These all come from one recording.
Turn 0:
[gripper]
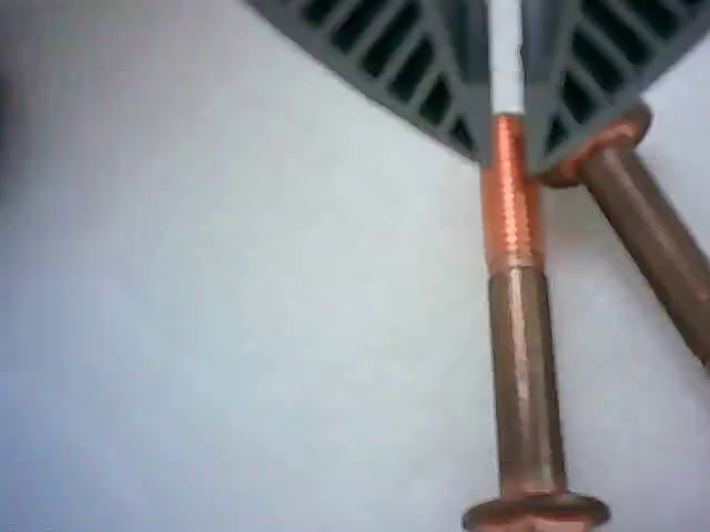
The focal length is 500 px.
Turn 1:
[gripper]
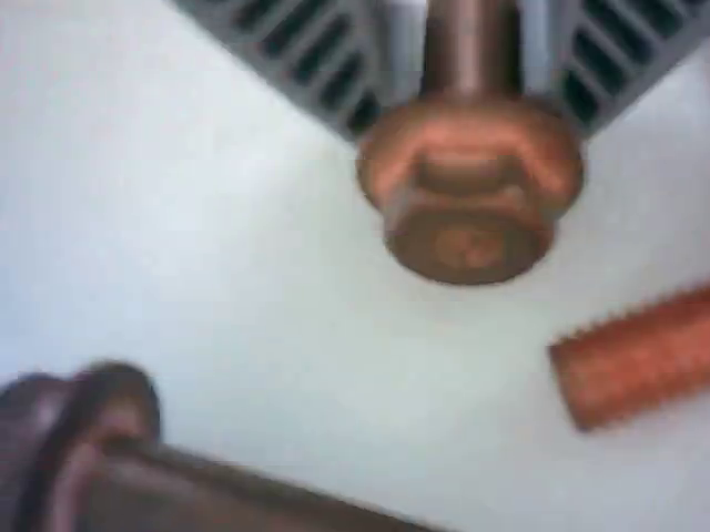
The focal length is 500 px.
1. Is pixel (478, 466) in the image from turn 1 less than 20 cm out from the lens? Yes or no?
yes
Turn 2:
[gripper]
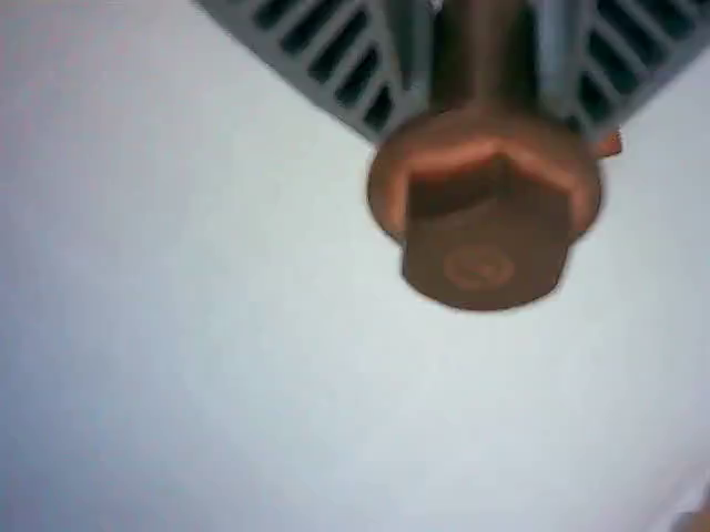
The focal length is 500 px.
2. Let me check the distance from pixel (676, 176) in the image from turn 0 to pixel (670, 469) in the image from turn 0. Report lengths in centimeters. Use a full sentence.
The Euclidean distance from pixel (676, 176) in the image from turn 0 to pixel (670, 469) in the image from turn 0 measures 9 cm.
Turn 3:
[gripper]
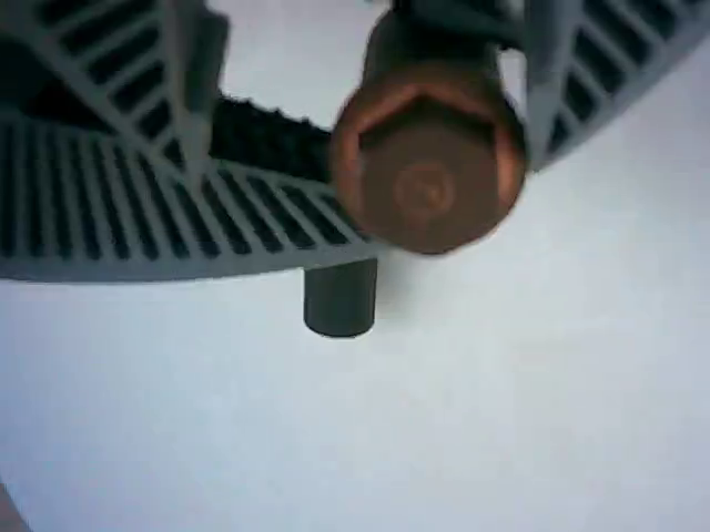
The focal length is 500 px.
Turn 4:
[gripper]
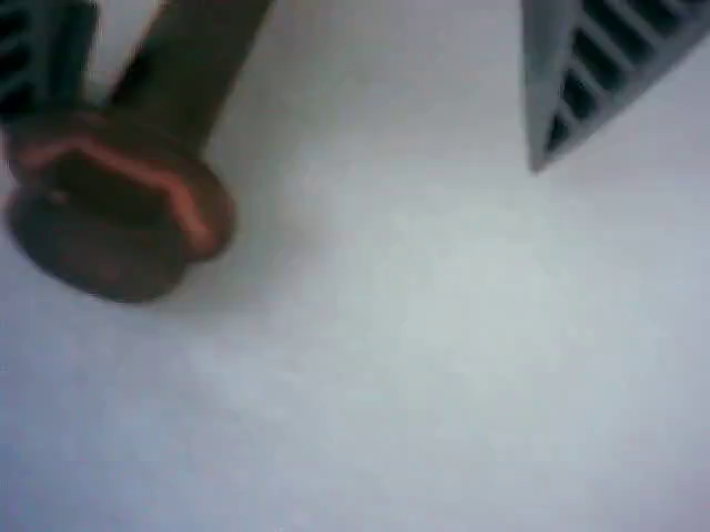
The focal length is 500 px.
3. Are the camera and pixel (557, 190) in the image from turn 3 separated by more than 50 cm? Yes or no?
no
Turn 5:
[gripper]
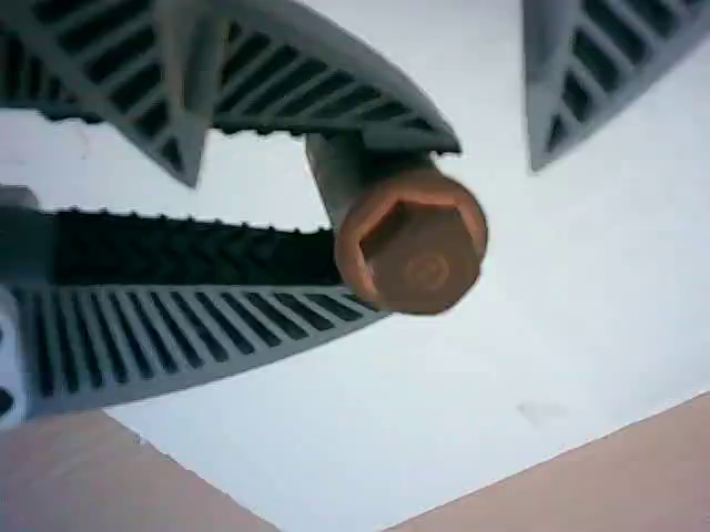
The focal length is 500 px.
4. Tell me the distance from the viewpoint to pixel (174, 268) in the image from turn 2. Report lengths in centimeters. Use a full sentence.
From the lens, pixel (174, 268) in the image from turn 2 is about 25 cm away.
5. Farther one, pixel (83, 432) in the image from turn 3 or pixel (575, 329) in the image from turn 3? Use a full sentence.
Depth comparison of pixel (83, 432) in the image from turn 3 and pixel (575, 329) in the image from turn 3: the farther is pixel (83, 432) in the image from turn 3.
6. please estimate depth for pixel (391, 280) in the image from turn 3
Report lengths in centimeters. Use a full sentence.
The camera depth at pixel (391, 280) in the image from turn 3 is 26 cm.
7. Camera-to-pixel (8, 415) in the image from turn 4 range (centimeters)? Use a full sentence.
Relative to the camera, pixel (8, 415) in the image from turn 4 sits at a depth of 11 cm.
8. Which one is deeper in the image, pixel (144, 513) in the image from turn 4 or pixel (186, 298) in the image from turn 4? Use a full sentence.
As for pixel (186, 298) in the image from turn 4 and pixel (144, 513) in the image from turn 4, the farther away is pixel (186, 298) in the image from turn 4.
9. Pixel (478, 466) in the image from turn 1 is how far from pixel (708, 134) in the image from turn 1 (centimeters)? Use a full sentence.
The segment joining pixel (708, 134) in the image from turn 1 and pixel (478, 466) in the image from turn 1 has a length of 9 cm.
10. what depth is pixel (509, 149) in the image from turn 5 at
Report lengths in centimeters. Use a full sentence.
The range from the camera to pixel (509, 149) in the image from turn 5 is 26 cm.
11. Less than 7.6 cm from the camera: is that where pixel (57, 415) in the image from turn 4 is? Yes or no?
no
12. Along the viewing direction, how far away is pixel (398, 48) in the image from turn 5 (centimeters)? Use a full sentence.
By my estimate, pixel (398, 48) in the image from turn 5 is 23 cm from the camera.
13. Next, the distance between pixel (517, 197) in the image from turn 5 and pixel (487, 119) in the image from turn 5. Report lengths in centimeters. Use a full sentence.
distance from pixel (517, 197) in the image from turn 5 to pixel (487, 119) in the image from turn 5 is roughly 5 cm
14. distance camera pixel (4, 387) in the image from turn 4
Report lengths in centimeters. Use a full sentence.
From the lens, pixel (4, 387) in the image from turn 4 is about 11 cm away.
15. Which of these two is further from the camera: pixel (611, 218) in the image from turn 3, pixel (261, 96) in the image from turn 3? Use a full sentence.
Looking at pixel (611, 218) in the image from turn 3 and pixel (261, 96) in the image from turn 3, the one further back is pixel (261, 96) in the image from turn 3.
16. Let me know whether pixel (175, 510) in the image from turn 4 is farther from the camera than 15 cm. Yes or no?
no
